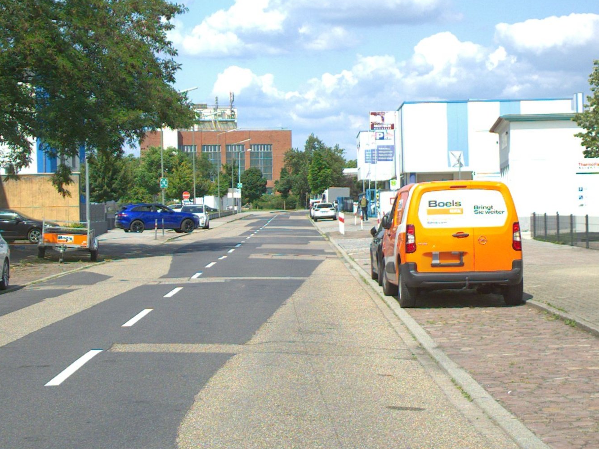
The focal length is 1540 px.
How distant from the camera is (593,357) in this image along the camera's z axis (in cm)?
1547

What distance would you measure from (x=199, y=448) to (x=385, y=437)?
4.57ft

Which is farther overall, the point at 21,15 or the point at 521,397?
the point at 21,15

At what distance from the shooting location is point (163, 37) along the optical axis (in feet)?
168

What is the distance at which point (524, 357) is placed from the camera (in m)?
15.9

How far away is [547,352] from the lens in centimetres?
1612

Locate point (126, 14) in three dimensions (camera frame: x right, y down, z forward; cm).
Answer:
(-567, -683, 5032)

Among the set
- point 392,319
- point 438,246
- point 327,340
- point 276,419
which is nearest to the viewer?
point 276,419

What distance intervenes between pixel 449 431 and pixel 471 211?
36.9 feet

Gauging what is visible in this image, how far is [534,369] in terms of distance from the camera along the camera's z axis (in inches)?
579

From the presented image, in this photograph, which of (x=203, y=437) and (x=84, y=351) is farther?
(x=84, y=351)

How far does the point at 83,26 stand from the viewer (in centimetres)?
4500

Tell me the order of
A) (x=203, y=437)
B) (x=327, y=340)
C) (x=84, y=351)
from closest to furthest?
(x=203, y=437) < (x=84, y=351) < (x=327, y=340)

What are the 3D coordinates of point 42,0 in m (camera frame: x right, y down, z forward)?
(-7.26, -6.27, 43.29)

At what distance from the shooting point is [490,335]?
1820 cm

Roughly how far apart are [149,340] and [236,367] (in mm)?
2841

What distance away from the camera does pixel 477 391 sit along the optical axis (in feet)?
43.5

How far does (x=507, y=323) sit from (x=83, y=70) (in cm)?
2650

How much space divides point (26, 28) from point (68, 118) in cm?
312

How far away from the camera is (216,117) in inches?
1980

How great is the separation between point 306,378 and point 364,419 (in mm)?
2452

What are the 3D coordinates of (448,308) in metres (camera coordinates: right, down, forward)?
(2.16, 1.21, 22.37)
